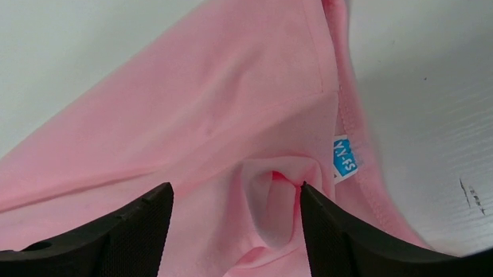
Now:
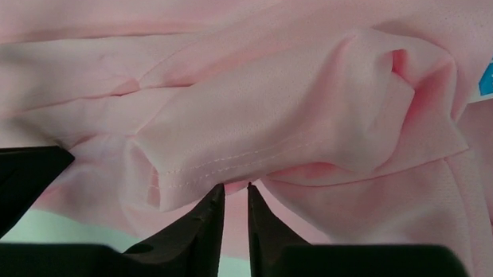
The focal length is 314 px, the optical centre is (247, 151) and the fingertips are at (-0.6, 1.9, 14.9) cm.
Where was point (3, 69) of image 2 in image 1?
[6, 230]
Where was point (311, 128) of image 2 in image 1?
[238, 228]
